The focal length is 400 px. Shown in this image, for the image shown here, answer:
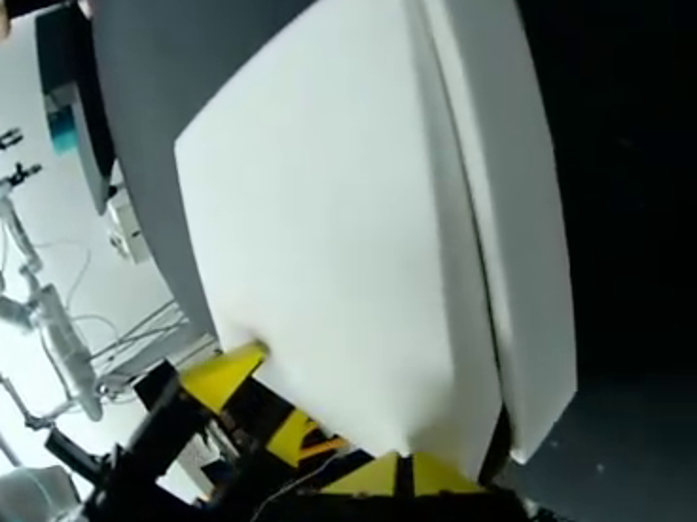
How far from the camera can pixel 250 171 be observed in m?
0.142

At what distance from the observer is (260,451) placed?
0.565ft

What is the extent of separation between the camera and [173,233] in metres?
0.500

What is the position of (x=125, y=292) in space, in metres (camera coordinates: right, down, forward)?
(-1.803, 0.204, 2.840)

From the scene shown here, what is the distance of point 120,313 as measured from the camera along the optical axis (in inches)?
110.90

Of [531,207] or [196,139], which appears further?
[196,139]

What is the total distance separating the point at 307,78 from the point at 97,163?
132.1 centimetres

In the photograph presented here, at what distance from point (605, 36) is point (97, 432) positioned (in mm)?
3469

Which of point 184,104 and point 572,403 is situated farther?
point 184,104

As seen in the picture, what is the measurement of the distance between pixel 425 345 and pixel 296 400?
9.8cm

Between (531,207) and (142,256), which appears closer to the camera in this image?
(531,207)

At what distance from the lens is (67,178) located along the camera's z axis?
2.442 meters

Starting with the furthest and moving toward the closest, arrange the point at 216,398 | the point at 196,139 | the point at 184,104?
the point at 184,104 > the point at 196,139 > the point at 216,398

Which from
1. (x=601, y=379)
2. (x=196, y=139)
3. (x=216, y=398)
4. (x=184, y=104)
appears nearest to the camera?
(x=601, y=379)

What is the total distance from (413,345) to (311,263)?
0.045 m

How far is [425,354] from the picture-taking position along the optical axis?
9.7cm

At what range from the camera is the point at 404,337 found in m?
0.102

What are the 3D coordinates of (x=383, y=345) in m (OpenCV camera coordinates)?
(0.010, 0.024, 0.109)

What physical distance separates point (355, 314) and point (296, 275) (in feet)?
0.101

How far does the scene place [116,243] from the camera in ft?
8.843

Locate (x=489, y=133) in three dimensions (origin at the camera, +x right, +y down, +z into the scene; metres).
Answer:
(0.030, -0.029, 0.080)

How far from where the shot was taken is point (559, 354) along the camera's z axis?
0.107m

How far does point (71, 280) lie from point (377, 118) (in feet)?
10.892
